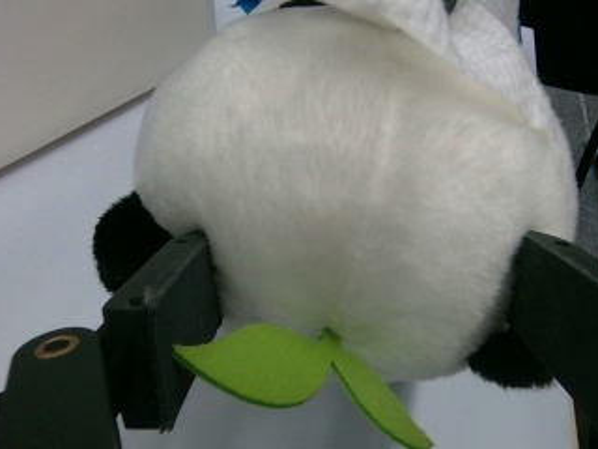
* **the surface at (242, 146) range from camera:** 4.1 inches
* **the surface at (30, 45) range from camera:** 9.1 inches
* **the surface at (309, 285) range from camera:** 3.8 inches
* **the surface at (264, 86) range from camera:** 4.1 inches
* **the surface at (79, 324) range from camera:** 8.1 inches
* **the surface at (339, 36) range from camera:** 4.1 inches
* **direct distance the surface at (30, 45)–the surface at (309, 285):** 9.0 inches
